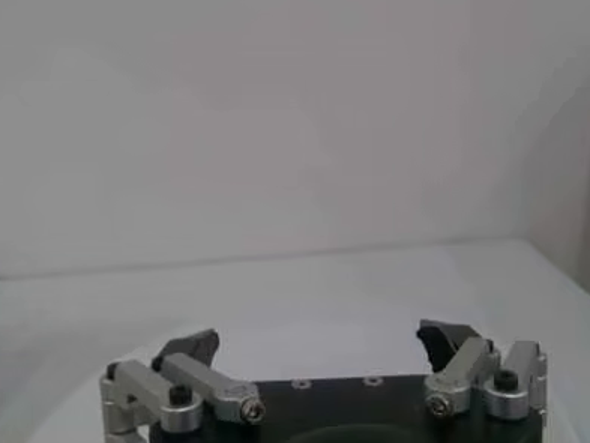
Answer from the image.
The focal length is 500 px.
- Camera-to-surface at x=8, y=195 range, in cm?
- ~65.5 centimeters
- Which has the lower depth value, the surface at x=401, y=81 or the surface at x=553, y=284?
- The surface at x=553, y=284
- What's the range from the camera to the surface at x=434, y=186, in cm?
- ~61.5 centimeters
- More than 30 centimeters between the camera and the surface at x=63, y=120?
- Yes
